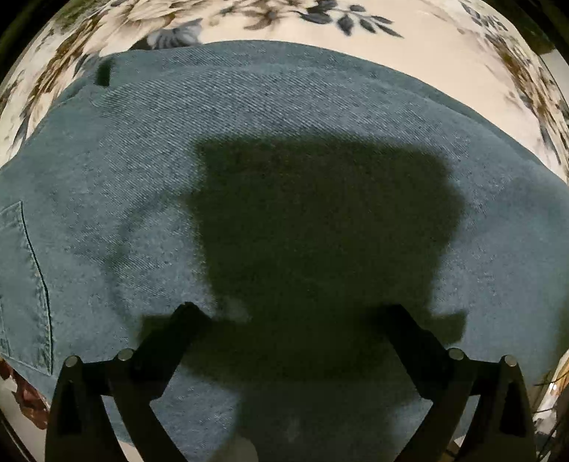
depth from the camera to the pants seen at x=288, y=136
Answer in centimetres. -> The depth is 7.9 centimetres.
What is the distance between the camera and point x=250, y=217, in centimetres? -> I'd estimate 8.0 centimetres.
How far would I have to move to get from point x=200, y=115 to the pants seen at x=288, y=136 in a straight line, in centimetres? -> Best guess: 3.7 centimetres.
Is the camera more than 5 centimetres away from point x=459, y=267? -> yep
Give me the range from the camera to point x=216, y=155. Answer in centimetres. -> Point x=216, y=155 sits about 7.8 centimetres away.
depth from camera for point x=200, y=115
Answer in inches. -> I'd estimate 3.0 inches.
